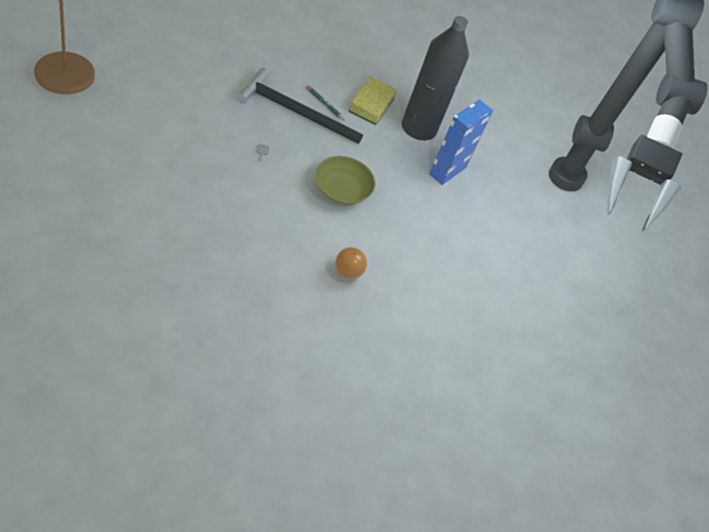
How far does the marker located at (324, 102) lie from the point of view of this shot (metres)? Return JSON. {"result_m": 2.04}
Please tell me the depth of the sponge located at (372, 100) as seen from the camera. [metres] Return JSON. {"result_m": 2.05}
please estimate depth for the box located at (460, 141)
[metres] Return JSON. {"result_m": 1.87}
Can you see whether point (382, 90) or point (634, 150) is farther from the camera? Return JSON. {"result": "point (382, 90)"}
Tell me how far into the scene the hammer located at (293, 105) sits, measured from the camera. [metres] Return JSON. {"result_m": 1.99}
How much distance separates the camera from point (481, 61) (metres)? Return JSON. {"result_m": 2.27}
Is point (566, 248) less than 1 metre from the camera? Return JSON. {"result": false}
